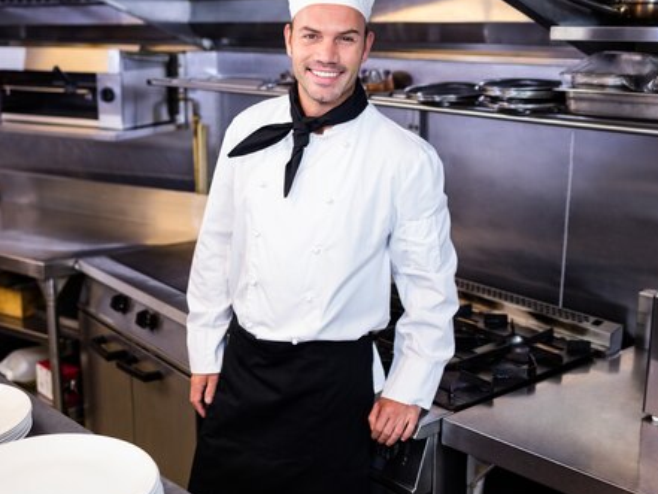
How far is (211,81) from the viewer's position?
3.25 metres

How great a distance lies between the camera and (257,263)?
2.02 metres

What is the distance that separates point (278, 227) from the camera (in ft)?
6.50

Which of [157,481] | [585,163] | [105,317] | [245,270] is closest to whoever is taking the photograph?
[157,481]

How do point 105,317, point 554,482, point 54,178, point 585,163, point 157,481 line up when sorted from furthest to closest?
point 54,178, point 105,317, point 585,163, point 554,482, point 157,481

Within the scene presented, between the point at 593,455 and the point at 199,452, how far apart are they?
35.8 inches

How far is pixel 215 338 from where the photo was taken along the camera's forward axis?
220cm

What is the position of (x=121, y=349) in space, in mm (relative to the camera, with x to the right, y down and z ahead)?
(-650, 323, 2904)

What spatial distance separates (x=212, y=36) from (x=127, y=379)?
1.39 m

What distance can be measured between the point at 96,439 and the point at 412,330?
2.48 feet

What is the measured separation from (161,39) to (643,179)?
2.12 metres

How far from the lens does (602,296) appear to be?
2480mm

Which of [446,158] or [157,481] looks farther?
[446,158]

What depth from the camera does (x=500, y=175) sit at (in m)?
2.69

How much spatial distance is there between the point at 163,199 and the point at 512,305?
166cm

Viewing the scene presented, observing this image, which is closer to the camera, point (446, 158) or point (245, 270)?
point (245, 270)

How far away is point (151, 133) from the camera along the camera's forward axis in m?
3.53

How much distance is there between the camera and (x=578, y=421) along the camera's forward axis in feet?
6.26

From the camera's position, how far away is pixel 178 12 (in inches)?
136

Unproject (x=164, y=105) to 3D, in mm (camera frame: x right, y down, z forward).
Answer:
(-642, -554, 3605)

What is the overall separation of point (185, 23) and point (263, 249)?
1756 millimetres

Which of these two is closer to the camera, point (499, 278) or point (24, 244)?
point (499, 278)

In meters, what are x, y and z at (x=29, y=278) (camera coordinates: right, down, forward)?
(-1.18, 0.12, 3.64)
